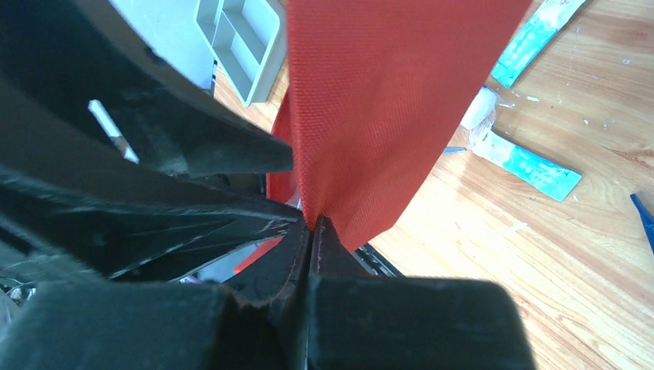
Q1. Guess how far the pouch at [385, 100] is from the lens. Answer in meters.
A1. About 0.11 metres.

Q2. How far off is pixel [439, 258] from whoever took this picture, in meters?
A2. About 0.33 metres.

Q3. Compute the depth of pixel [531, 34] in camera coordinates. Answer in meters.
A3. About 0.24 metres.

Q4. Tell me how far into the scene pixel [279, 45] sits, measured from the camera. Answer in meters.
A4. About 0.44 metres.

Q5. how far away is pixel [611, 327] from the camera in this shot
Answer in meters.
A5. About 0.23 metres.

